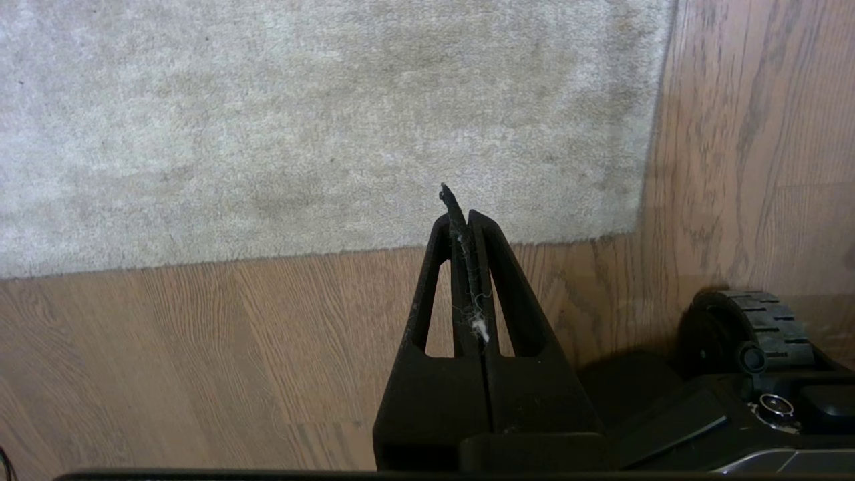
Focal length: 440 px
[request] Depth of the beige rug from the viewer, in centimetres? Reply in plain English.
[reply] It's 45.5 cm away.
